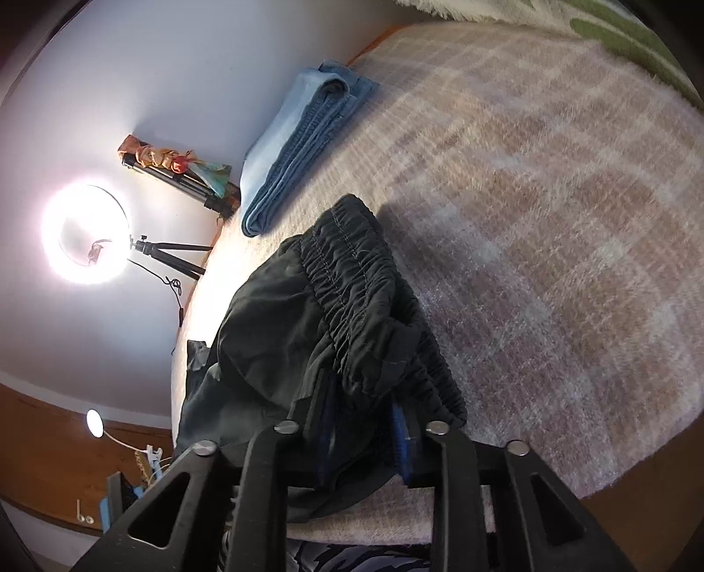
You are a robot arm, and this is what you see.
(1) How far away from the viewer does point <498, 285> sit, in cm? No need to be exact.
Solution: 12 centimeters
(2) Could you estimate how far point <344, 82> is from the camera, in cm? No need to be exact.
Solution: 22 centimeters
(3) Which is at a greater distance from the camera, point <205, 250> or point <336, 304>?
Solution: Point <205, 250>
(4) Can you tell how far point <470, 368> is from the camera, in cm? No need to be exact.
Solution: 12 centimeters
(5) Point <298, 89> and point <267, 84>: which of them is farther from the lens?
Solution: Point <267, 84>
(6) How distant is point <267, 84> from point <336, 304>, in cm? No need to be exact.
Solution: 52 centimeters
